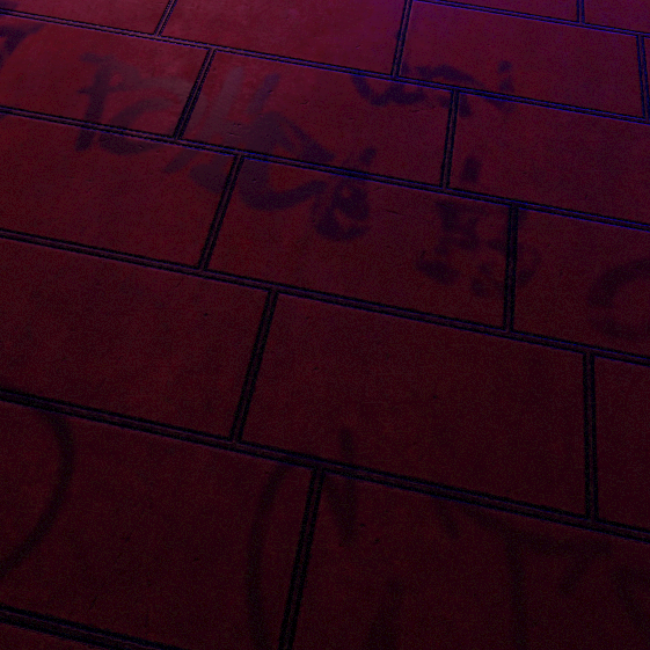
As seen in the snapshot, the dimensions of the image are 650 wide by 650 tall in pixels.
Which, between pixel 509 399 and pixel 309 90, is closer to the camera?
pixel 509 399

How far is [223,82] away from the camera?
1491 mm

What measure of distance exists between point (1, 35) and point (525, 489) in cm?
255

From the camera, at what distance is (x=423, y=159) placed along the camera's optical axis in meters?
1.40

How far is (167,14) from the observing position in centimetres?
161

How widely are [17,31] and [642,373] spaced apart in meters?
2.65

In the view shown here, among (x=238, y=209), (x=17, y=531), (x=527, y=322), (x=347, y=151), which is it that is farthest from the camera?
(x=347, y=151)

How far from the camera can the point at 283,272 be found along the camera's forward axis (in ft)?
4.00

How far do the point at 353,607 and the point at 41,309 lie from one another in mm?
1244

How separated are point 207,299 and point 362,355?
20.4 inches

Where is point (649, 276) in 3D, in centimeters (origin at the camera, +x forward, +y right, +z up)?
(128, 108, 16)

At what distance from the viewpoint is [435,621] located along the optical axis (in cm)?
91

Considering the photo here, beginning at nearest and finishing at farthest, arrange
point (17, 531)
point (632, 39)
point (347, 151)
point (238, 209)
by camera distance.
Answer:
point (17, 531)
point (238, 209)
point (347, 151)
point (632, 39)

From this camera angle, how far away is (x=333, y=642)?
88cm

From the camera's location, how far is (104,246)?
122cm

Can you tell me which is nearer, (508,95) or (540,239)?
(540,239)

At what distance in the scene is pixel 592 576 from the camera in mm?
961

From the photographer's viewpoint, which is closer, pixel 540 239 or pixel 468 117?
pixel 540 239

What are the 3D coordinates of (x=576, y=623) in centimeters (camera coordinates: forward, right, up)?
(92, 63, -75)

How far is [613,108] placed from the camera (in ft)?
5.03

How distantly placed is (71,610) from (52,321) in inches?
31.1

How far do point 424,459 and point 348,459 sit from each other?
22 cm

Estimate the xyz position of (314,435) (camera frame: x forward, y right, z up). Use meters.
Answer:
(1.05, -0.03, -0.32)
